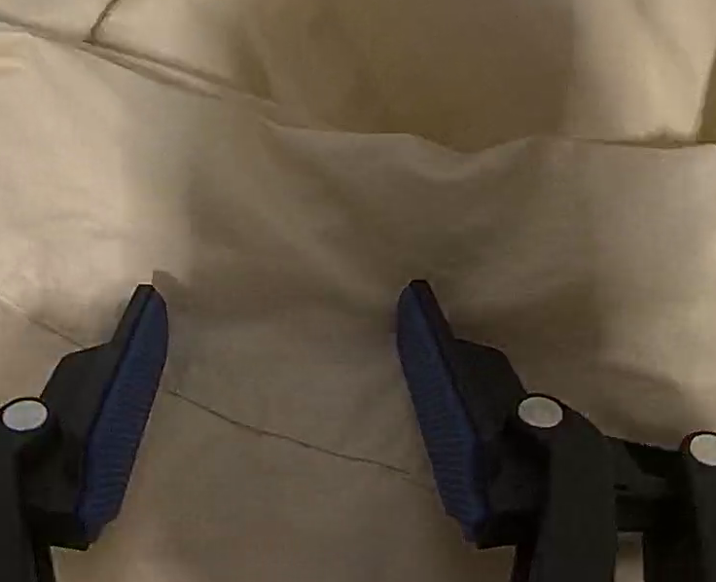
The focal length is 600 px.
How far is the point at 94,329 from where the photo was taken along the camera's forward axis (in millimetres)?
112

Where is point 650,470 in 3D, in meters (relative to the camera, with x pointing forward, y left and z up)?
(0.077, -0.043, -0.028)

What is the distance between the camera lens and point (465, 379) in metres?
0.09

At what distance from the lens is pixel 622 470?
0.252 ft

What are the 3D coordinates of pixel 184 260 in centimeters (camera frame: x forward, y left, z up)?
(11.6, 3.5, 0.6)

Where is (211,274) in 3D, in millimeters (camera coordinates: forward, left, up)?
(117, 29, 3)

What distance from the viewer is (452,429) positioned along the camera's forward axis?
0.283ft

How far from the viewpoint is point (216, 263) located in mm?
117

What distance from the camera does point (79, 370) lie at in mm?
85

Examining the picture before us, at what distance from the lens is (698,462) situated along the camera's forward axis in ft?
0.24

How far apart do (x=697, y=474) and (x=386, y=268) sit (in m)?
0.07

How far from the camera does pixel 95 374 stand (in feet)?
0.28

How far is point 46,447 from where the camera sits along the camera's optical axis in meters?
0.07
